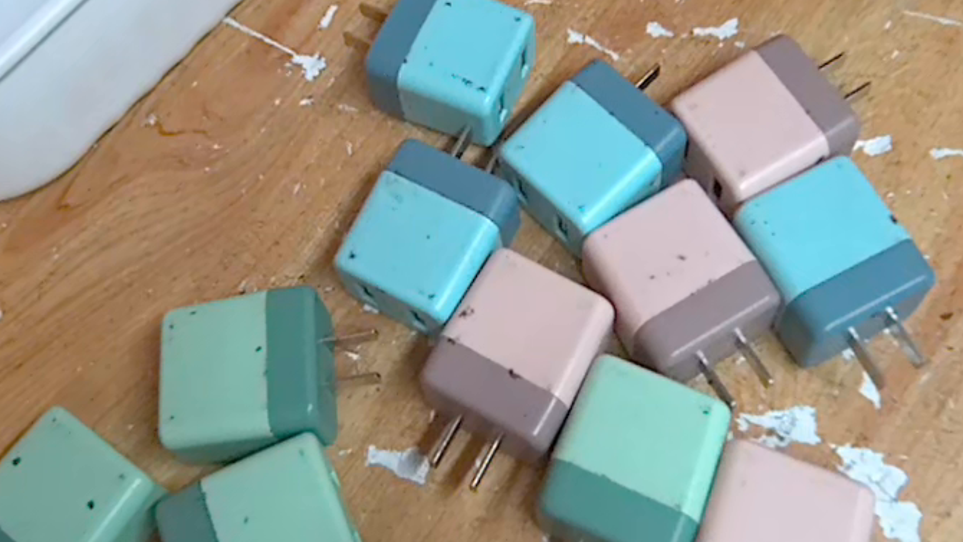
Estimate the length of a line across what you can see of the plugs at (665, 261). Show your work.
Real size ~ 4.9 cm
Edge pixels: (631, 208), (727, 358)
Apparent size = sqrt((727 - 631)**2 + (358 - 208)**2) = 178 px
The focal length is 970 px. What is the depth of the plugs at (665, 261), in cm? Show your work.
Distance from the camera = focal length * real size / apparent size = 970 * 4.9 / 178 = 26.7 cm
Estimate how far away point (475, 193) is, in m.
0.289
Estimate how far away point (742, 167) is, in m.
0.288
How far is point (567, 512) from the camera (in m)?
0.251
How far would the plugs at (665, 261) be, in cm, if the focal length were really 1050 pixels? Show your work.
Distance from the camera = focal length * real size / apparent size = 1050 * 4.9 / 178 = 28.9 cm
